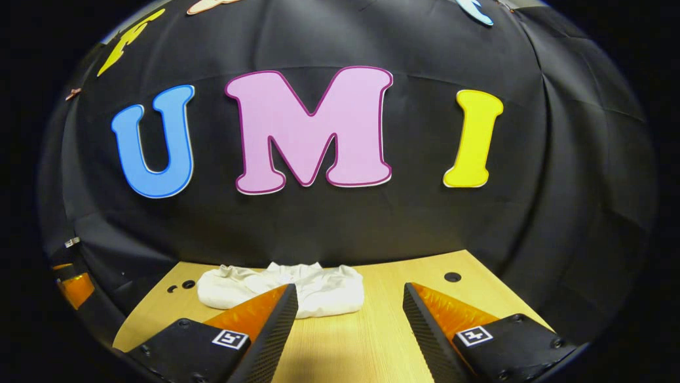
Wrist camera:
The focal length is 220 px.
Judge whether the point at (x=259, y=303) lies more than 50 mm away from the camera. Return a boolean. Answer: True
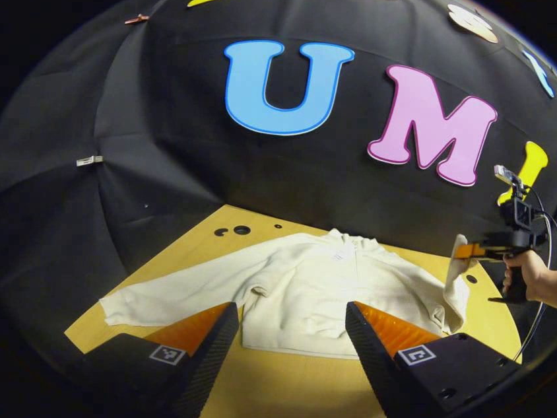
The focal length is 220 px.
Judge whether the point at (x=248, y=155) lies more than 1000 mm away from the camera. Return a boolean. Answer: False
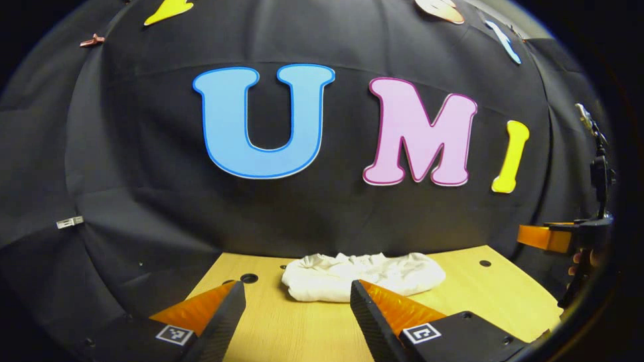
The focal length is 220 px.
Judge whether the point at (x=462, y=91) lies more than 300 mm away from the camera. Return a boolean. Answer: True
